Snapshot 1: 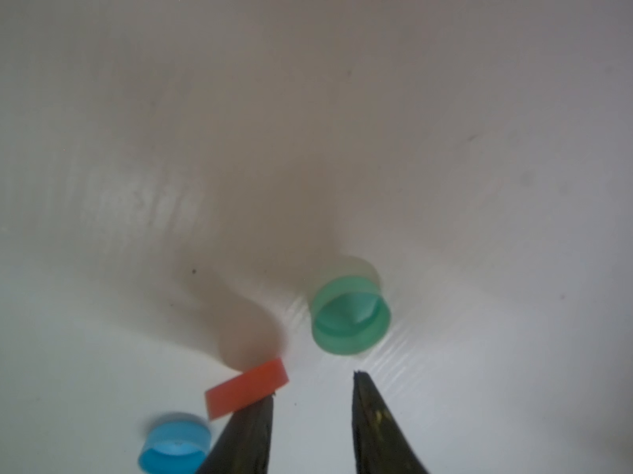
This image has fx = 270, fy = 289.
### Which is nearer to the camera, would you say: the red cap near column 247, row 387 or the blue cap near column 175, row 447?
the red cap

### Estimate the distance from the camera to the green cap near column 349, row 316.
approx. 0.093 metres

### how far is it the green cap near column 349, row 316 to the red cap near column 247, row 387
approx. 0.039 metres

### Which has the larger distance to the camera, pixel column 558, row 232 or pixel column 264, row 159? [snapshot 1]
pixel column 558, row 232

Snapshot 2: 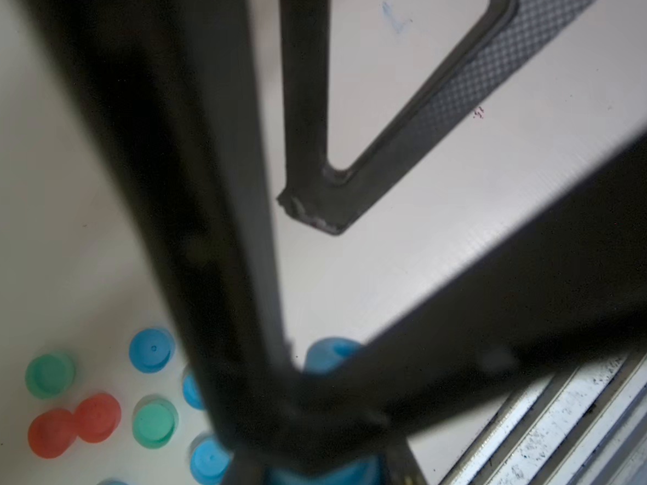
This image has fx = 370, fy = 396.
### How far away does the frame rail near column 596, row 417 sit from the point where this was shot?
approx. 0.247 metres

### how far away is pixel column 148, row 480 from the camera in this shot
approx. 0.238 metres

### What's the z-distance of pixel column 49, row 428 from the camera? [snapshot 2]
approx. 0.234 metres

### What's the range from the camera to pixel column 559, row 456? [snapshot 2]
approx. 0.247 metres

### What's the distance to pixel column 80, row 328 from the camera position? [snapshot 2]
approx. 0.238 metres

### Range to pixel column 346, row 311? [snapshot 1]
approx. 0.092 metres

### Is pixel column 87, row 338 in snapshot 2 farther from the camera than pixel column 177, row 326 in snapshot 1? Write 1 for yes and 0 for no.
1

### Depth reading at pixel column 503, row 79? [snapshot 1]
approx. 0.067 metres

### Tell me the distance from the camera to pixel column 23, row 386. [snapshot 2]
approx. 0.236 metres

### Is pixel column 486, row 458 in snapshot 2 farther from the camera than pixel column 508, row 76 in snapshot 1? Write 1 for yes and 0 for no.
1

